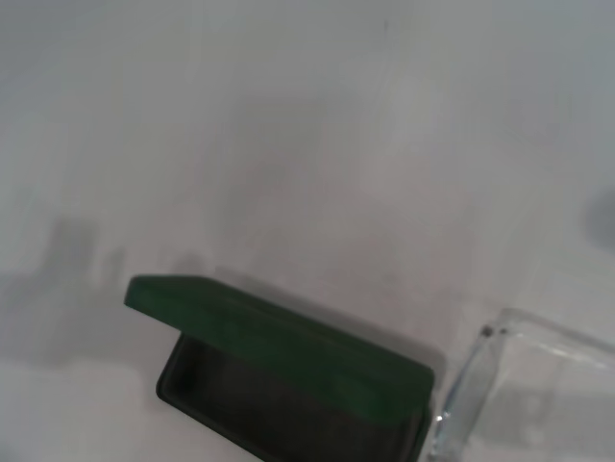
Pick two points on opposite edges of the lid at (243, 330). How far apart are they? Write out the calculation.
True size: about 15.7 cm
Endpoints: (129, 285), (427, 405)
Apparent size = sqrt((427 - 129)^2 + (405 - 285)^2) = 321 px
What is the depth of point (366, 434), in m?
0.29
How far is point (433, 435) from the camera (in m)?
0.28
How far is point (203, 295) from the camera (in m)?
0.30
